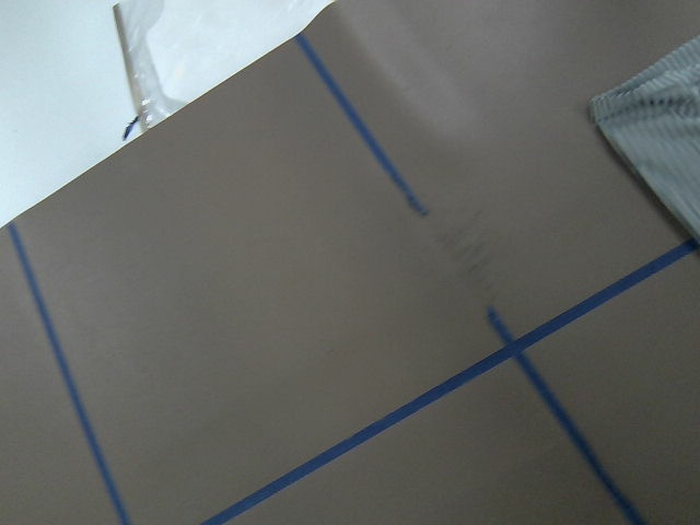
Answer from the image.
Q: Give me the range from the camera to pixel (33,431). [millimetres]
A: 475 millimetres
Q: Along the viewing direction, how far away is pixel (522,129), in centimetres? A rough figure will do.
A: 43 centimetres
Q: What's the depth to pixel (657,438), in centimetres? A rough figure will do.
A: 37 centimetres
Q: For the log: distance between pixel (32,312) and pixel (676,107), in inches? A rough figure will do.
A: 24 inches
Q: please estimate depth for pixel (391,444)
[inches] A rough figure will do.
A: 16 inches
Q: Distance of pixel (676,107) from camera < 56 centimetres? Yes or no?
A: yes
